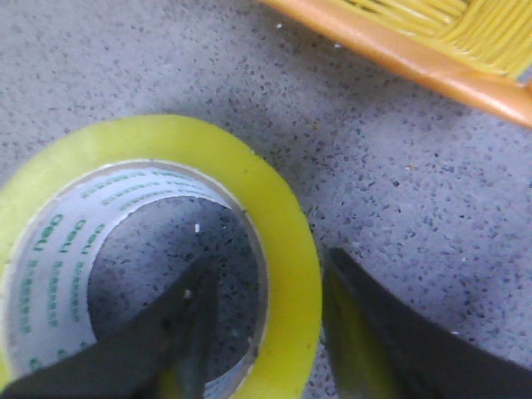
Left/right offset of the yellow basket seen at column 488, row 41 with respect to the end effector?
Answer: 2.7in to the right.
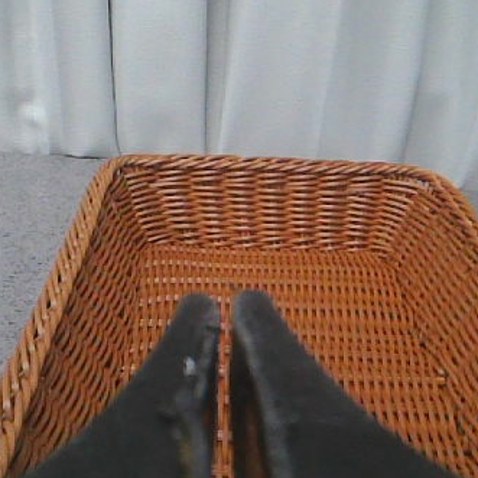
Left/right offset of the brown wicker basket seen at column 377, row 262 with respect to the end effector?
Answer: 4.4in to the right.
